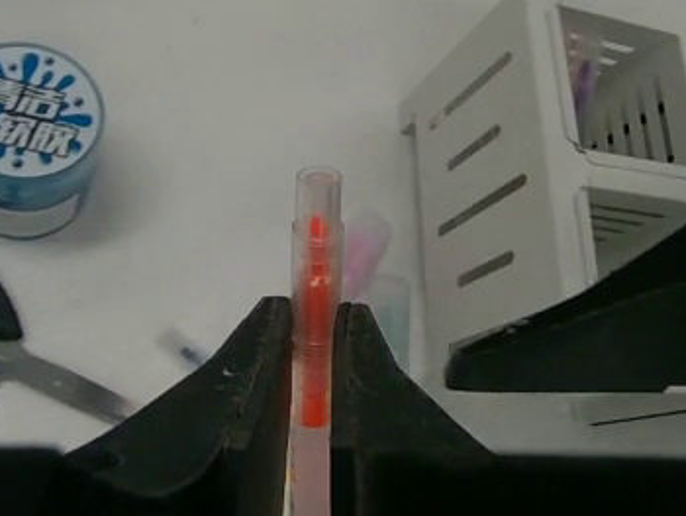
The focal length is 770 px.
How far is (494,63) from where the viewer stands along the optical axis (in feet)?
1.19

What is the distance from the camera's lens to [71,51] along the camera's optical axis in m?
0.39

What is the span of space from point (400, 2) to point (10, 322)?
0.992 feet

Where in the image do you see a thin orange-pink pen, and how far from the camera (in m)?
(314,248), 0.135 m

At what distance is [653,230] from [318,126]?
18.7 cm

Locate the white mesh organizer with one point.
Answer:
(553, 169)

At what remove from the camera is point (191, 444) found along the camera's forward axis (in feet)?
0.26

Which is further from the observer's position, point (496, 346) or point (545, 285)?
point (545, 285)

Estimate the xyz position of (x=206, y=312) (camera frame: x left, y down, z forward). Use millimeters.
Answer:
(67, 27, 380)

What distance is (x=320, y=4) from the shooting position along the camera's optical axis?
1.508 feet

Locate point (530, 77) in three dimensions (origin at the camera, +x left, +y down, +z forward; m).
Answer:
(-0.082, -0.080, 0.335)

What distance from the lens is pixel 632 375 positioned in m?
0.21

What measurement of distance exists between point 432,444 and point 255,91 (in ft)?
1.21

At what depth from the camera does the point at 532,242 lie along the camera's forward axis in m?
0.33

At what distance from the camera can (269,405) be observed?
11.2 centimetres

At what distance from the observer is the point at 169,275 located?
0.38 meters

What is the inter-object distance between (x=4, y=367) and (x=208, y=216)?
4.76 inches

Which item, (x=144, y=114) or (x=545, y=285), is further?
(x=144, y=114)
